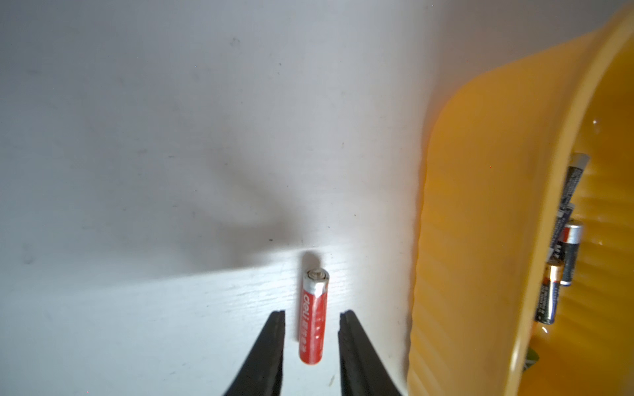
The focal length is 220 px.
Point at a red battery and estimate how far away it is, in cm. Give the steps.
Pixel: (312, 319)
Endpoints: (309, 364), (316, 268)
Apparent size = sqrt((316 - 309)**2 + (364 - 268)**2) = 96 px
Real size ~ 4.9 cm
Depth = focal length * real size / apparent size = 220 * 4.9 / 96 = 11.2 cm
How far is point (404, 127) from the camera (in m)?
0.117
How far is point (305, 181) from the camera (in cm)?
10.9
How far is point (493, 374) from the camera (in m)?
0.083
